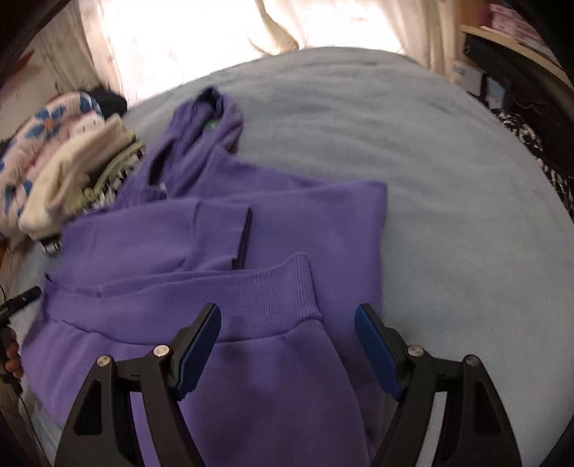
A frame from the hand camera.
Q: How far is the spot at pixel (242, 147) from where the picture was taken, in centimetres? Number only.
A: 28.7
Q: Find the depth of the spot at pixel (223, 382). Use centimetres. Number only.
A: 11.1
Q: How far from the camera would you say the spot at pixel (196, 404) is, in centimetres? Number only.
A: 10.1
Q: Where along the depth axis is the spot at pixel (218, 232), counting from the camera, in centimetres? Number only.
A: 18.3
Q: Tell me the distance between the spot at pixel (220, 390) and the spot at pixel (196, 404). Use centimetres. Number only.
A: 1.9
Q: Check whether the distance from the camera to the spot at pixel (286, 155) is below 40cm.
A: Yes.
